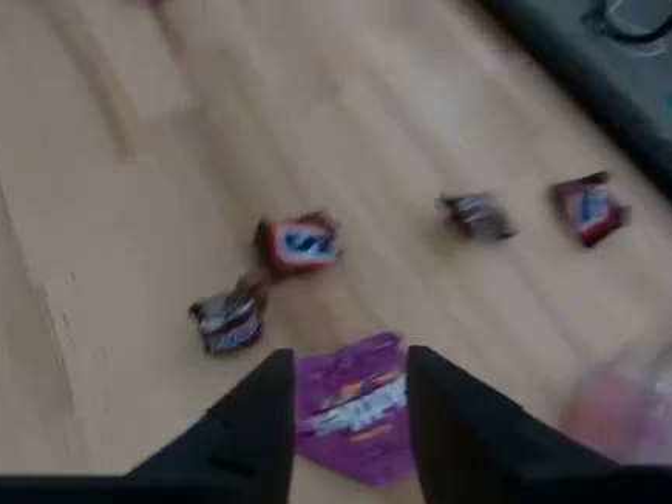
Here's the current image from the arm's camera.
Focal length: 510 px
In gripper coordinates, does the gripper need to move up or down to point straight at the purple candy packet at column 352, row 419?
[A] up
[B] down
B
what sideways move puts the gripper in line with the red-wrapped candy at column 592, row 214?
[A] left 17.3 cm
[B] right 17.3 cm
B
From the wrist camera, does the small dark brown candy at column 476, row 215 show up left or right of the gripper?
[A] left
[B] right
B
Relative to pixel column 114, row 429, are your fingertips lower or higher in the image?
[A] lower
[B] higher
B
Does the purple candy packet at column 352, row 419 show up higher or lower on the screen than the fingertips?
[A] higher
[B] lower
B
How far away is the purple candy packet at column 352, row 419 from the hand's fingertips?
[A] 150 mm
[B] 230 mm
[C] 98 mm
A
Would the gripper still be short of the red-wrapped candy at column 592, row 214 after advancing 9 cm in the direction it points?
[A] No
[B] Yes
B
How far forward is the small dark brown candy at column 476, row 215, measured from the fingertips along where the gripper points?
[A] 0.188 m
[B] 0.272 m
A
